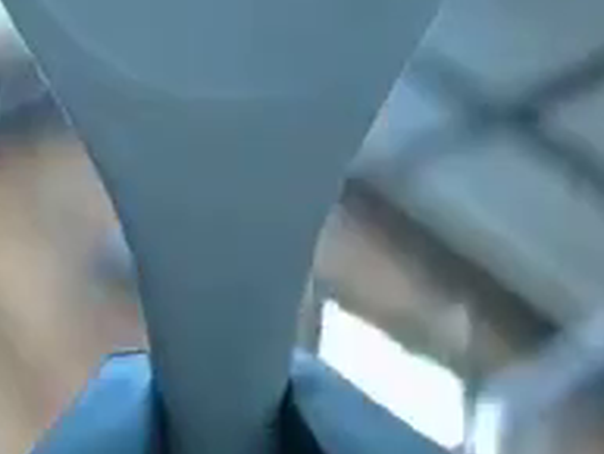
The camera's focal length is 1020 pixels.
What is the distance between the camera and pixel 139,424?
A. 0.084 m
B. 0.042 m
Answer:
A
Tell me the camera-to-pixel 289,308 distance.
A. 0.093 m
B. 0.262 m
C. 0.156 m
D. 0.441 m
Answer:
A
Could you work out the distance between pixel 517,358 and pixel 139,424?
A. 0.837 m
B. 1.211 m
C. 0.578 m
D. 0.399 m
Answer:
D
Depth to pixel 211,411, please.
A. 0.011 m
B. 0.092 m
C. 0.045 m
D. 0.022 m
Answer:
B
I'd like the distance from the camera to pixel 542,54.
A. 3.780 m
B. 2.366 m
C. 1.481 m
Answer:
B
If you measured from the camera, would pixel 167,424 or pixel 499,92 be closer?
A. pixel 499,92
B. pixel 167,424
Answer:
B
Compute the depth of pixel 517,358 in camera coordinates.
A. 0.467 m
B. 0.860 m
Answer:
A
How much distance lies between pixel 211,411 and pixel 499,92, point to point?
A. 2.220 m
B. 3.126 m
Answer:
A
